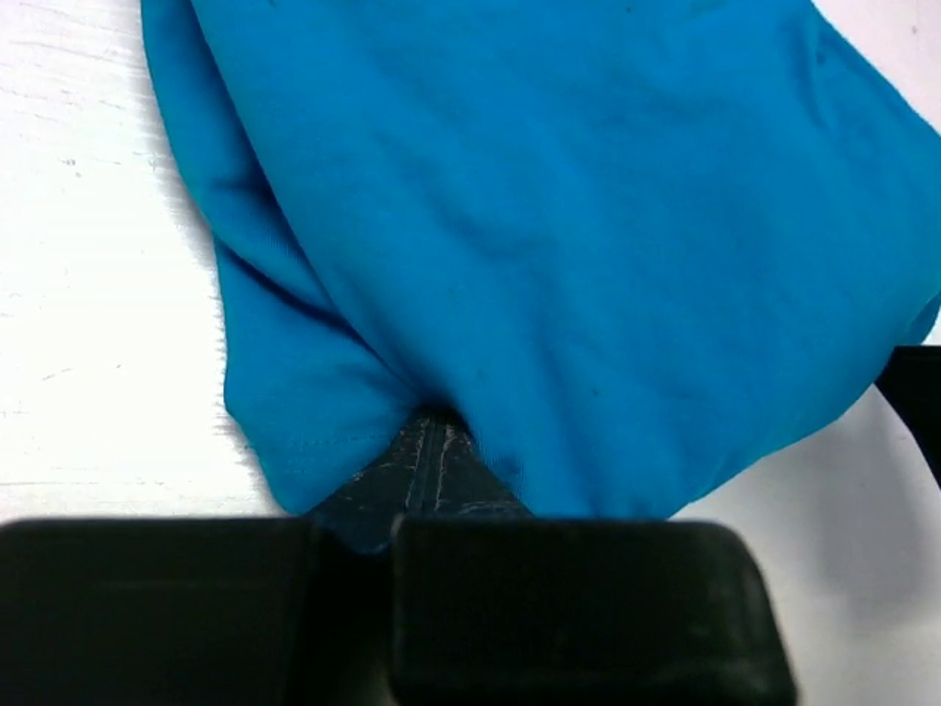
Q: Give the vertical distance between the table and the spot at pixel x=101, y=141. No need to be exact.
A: 0 mm
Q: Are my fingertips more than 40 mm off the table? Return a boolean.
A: false
